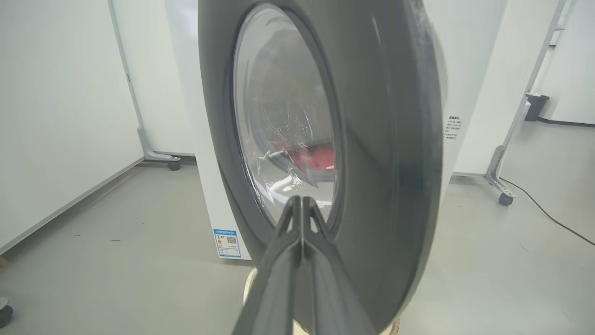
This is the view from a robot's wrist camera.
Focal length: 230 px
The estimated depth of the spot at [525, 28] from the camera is 74 cm.
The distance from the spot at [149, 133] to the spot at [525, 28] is 160 cm.
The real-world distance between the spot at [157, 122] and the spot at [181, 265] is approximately 75 cm.
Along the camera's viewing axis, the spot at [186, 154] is 115 cm out.
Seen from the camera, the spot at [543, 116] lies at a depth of 218 cm.
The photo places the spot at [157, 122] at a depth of 107 cm.
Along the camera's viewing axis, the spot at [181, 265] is 66 cm out.
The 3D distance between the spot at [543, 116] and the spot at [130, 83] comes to 347 cm.
